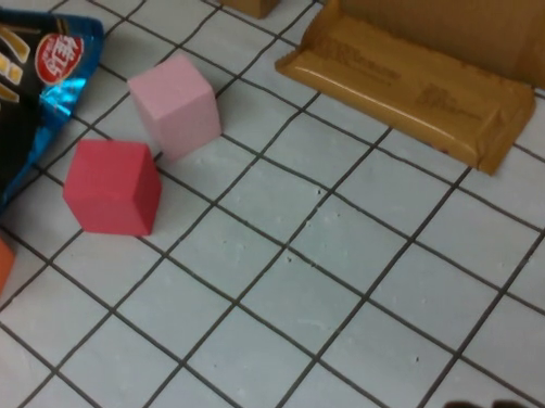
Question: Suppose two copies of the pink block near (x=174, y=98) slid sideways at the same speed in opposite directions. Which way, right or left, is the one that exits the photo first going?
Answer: Left.

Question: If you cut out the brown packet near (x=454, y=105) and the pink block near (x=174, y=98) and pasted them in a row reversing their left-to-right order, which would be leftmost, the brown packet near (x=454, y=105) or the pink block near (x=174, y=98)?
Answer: The brown packet.

